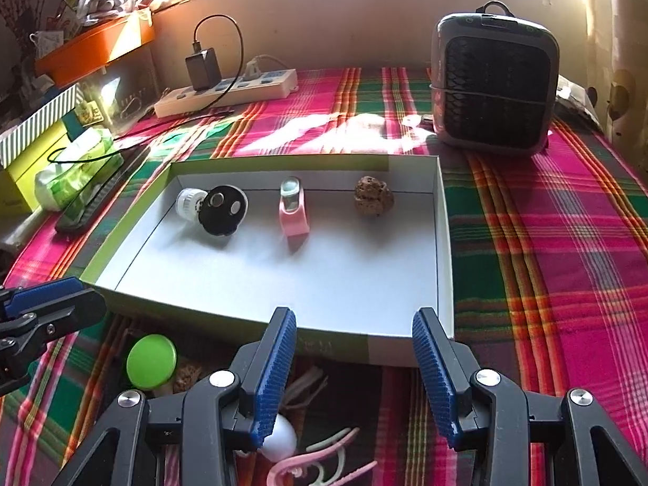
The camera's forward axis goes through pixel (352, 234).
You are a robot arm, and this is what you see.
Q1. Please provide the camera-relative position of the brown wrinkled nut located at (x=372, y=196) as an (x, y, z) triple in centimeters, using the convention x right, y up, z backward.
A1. [1.5, 2.6, -22.2]

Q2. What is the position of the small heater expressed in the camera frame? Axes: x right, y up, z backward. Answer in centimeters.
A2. [12.3, 14.2, -23.0]

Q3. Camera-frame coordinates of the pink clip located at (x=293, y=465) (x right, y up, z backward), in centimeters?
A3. [-2.5, -10.0, -11.3]

